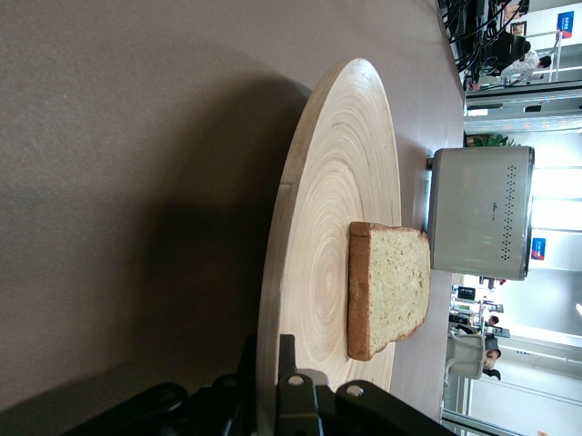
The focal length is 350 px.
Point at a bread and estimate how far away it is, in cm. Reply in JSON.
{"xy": [388, 267], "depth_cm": 31.5}
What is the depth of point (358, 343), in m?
0.29
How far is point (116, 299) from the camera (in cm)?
13.9
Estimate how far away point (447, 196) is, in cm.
67.9
